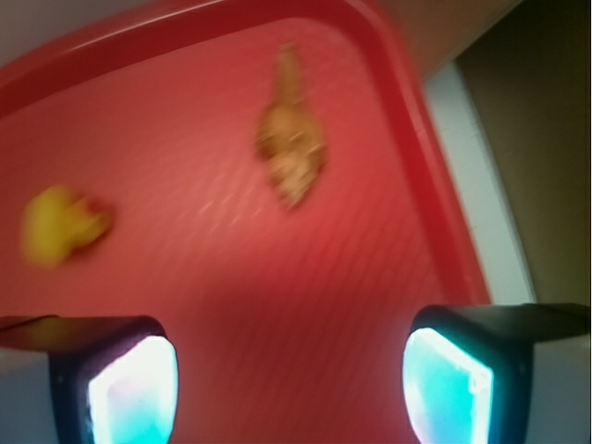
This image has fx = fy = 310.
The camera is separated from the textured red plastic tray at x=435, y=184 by sixteen centimetres.
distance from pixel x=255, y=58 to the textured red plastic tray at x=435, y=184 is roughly twelve centimetres
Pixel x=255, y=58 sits sixteen centimetres from the camera.
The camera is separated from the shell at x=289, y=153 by fourteen centimetres.
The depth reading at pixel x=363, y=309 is sixteen centimetres.
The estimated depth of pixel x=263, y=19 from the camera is sixteen centimetres.
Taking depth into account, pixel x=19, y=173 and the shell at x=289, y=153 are fourteen centimetres apart.
